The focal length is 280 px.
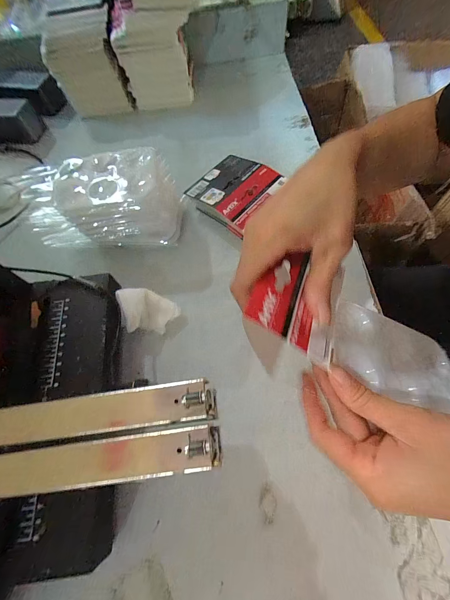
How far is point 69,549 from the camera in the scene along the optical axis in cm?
23.6

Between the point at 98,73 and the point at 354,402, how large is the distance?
617 mm

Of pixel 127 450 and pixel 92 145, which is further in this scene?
pixel 92 145

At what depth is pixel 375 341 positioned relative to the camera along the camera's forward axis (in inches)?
8.79

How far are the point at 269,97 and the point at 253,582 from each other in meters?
0.667

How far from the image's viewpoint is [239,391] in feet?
0.983

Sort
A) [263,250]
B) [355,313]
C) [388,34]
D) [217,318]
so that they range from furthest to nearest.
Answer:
[388,34] → [217,318] → [355,313] → [263,250]

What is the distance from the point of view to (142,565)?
24.3 centimetres

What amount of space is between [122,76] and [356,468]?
24.90 inches

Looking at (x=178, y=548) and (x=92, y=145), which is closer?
(x=178, y=548)

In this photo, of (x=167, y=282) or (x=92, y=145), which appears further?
(x=92, y=145)

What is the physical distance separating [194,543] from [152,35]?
2.189 ft

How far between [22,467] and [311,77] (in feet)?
6.662

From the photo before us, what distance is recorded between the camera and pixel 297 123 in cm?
46.7

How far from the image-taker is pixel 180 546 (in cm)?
24.7

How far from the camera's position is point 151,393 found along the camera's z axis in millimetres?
192

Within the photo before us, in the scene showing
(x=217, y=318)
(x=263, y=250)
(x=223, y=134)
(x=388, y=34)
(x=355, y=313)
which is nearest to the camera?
(x=263, y=250)

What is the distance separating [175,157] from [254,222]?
35.0 cm

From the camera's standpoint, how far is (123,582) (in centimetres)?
24.0

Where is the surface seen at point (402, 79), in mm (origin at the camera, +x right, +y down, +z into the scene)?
(557, -692, 844)

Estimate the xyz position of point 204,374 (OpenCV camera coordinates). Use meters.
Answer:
(-0.022, 0.082, 0.309)

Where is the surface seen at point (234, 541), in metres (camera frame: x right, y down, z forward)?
(0.009, 0.213, 0.247)

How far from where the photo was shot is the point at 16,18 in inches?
22.47
